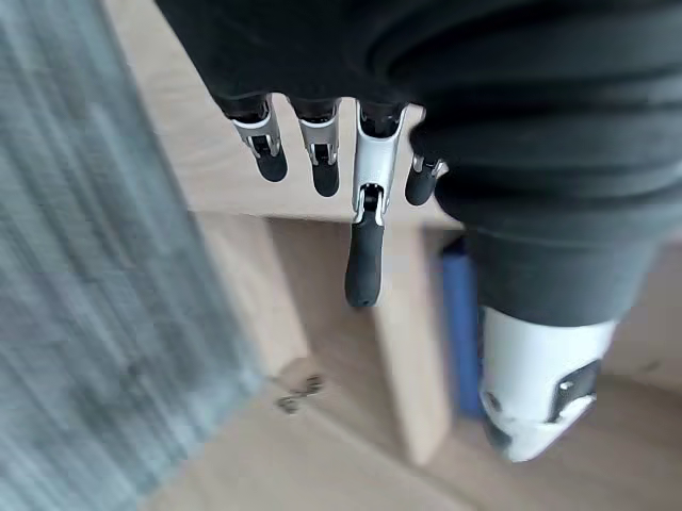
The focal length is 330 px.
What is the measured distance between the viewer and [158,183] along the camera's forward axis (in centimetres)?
60.8

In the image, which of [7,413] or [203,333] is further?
[203,333]

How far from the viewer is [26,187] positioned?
496mm

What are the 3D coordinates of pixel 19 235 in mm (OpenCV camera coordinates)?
(-491, -55, 500)

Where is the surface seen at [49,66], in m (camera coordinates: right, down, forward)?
(-0.440, -0.302, 0.490)

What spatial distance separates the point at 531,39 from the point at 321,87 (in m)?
0.045

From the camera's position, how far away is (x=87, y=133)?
0.539 m

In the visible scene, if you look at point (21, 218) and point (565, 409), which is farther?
point (21, 218)

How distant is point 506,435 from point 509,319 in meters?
0.033

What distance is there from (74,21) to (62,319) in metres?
0.460

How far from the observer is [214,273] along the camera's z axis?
27.45 inches

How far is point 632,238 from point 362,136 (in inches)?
3.68

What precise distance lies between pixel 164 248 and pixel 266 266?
0.202 m

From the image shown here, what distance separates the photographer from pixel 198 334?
70.3 cm

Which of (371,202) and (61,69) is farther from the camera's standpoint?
(61,69)

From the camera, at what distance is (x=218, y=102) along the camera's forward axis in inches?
4.41

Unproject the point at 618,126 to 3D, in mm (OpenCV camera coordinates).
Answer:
(32, -18, 41)

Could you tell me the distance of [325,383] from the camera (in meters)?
0.638

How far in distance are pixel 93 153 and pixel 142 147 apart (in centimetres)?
7.2

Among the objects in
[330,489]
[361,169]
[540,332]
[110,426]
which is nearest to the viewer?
[540,332]

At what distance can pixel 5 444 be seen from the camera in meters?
0.526

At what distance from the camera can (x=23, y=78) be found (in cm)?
47.2

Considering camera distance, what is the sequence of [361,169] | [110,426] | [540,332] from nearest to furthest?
[540,332], [361,169], [110,426]
